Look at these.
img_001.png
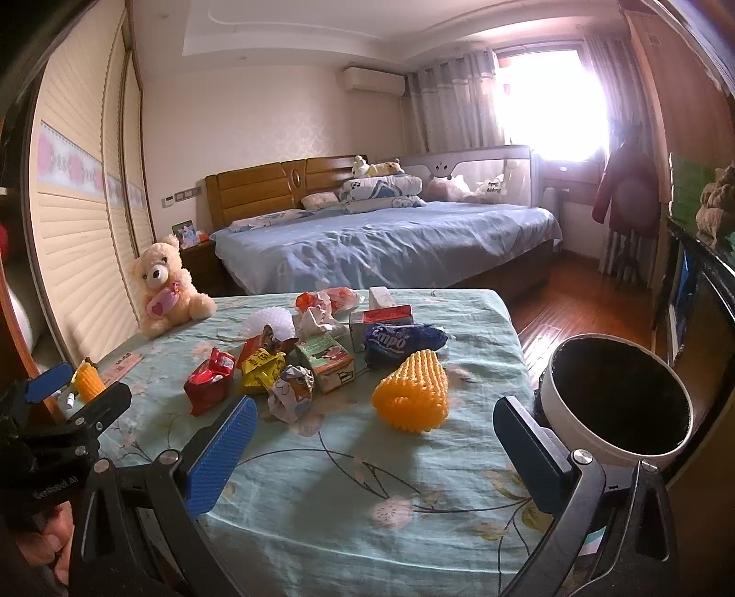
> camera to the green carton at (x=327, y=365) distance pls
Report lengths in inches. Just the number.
12.1
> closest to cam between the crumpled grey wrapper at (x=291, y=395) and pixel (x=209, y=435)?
pixel (x=209, y=435)
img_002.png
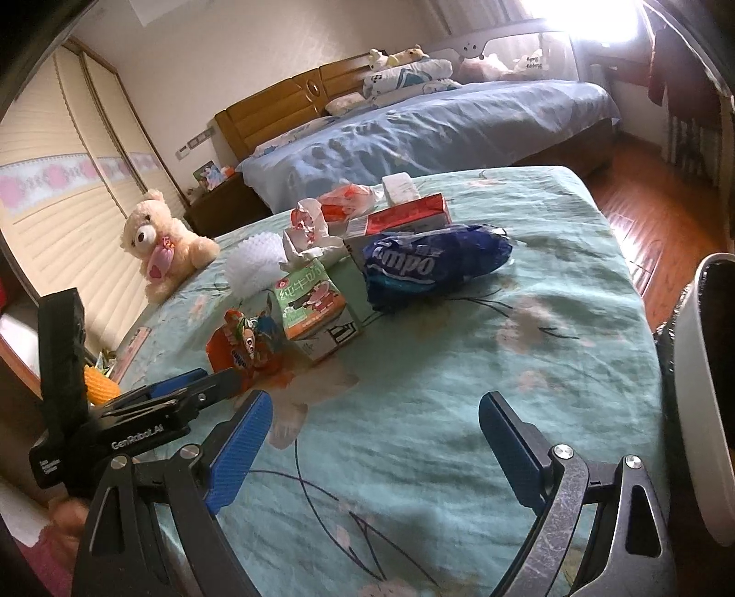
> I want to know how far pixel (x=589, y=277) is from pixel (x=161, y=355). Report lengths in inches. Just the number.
19.0
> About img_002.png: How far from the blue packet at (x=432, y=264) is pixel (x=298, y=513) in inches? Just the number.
6.6
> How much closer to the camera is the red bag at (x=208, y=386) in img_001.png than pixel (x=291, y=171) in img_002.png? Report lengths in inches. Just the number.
10.4
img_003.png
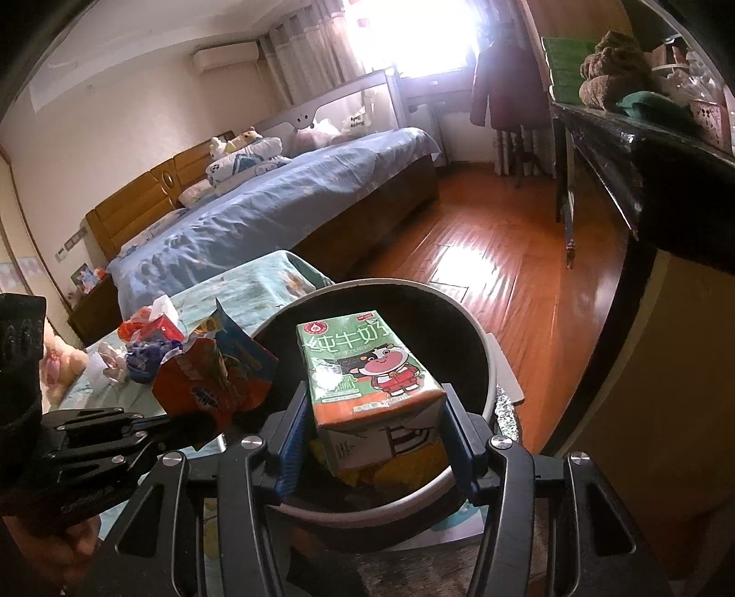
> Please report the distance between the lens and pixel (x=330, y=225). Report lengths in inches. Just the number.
40.6
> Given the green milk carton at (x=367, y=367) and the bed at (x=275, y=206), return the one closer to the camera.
green milk carton
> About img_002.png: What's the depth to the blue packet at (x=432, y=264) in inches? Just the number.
6.8
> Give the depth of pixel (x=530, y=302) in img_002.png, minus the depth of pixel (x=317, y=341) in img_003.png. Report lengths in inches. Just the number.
1.0
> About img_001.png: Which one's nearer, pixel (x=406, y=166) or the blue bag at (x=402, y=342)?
blue bag at (x=402, y=342)
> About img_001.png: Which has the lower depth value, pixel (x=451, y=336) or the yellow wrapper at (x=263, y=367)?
yellow wrapper at (x=263, y=367)
